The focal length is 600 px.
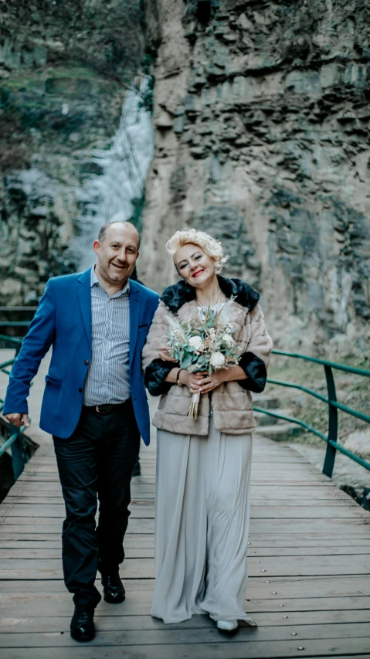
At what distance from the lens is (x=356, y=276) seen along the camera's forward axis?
38.6 feet

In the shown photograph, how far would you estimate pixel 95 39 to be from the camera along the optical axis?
845 inches

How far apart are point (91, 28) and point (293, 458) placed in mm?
19593

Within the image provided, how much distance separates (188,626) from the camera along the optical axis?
2943 mm

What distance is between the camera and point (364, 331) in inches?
455

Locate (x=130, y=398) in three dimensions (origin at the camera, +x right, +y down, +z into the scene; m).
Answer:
(-0.28, 0.36, 3.13)

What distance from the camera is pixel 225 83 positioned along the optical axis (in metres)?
12.2

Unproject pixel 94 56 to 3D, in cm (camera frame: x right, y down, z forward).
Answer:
(-328, -990, 2191)

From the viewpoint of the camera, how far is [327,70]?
1165 cm

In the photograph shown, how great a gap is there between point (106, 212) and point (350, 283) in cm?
1420

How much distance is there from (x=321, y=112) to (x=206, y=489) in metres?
10.5

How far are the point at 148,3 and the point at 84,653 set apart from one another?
1618 centimetres

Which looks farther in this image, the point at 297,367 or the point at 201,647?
the point at 297,367

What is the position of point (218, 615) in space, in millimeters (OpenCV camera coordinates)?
(161, 1383, 2920)

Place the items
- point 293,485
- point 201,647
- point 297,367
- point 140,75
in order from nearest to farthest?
point 201,647
point 293,485
point 297,367
point 140,75

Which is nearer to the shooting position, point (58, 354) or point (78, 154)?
point (58, 354)

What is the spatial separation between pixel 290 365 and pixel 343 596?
8321 millimetres

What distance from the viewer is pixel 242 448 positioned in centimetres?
300

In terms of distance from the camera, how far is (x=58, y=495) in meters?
4.94

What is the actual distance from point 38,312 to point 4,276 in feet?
64.6

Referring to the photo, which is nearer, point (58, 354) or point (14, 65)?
point (58, 354)

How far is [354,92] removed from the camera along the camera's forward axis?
11523 mm

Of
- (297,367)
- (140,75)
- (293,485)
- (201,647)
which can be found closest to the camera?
(201,647)
